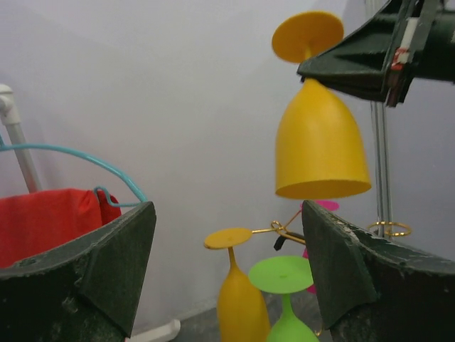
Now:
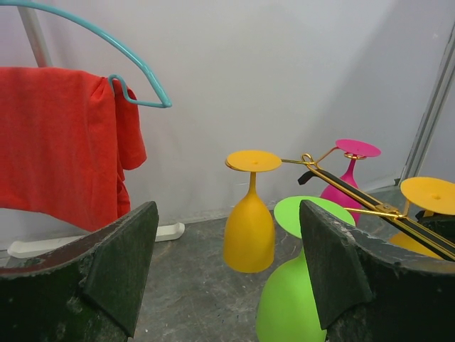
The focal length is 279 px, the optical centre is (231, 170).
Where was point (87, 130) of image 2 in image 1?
[76, 237]
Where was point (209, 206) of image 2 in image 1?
[202, 296]
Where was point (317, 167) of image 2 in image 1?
[286, 231]
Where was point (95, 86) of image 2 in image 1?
[82, 199]
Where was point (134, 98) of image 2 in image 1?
[116, 202]
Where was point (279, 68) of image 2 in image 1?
[240, 156]
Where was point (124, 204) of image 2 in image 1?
hidden
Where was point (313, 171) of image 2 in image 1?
[284, 235]
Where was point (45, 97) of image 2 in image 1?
[38, 217]
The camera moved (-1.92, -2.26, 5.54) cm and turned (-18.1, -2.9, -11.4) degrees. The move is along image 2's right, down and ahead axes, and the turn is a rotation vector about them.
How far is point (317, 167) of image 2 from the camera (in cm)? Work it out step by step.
In image 1: (286, 231)
Lens distortion: small
With the camera's turn undone = (286, 231) rotated by (18.1, 2.9, 11.4) degrees = (295, 153)
Shift in x = 295 − 317 = -22 px
Pixels from centre = 295 − 231 = 64 px
Depth = (focal length × move right − pixels from centre × move ahead) / shift = (279 × (-1.92) − 64 × 5.54) / (-22) = (-535.68 − 354.56) / (-22) = -890.24 / (-22) = 40.5 cm
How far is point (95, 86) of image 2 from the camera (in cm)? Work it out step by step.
In image 1: (82, 199)
Lens distortion: small
With the camera's turn undone = (82, 199) rotated by (18.1, 2.9, 11.4) degrees = (101, 81)
Shift in x = 101 − 95 = 6 px, too small to triangulate
Estimated depth ≈ 32.6 cm
